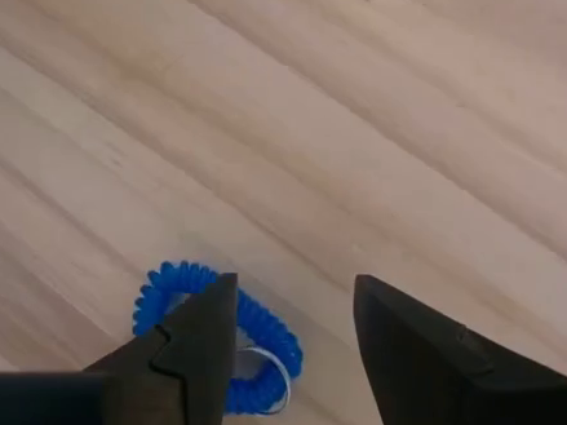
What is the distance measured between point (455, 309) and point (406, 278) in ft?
0.065

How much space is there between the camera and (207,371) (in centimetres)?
7.0

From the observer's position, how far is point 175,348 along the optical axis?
0.064 metres

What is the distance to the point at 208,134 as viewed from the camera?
155 millimetres

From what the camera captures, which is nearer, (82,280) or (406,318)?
(406,318)

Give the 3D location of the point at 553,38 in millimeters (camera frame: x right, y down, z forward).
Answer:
(106, -68, 168)

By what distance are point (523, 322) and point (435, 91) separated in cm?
8.9

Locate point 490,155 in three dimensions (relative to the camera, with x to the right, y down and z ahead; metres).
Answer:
(0.076, -0.021, 0.158)

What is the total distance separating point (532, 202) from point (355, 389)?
0.305 ft

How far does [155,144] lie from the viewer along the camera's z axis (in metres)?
0.153

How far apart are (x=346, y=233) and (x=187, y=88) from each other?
0.080 metres

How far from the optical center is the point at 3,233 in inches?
5.69

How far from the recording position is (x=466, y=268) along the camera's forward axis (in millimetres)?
150

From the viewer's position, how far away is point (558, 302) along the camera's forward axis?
149mm

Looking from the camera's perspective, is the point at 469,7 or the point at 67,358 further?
the point at 469,7

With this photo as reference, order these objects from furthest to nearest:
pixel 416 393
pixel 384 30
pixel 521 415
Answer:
pixel 384 30 > pixel 416 393 > pixel 521 415

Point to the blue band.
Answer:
[243,339]

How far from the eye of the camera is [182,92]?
15.7cm
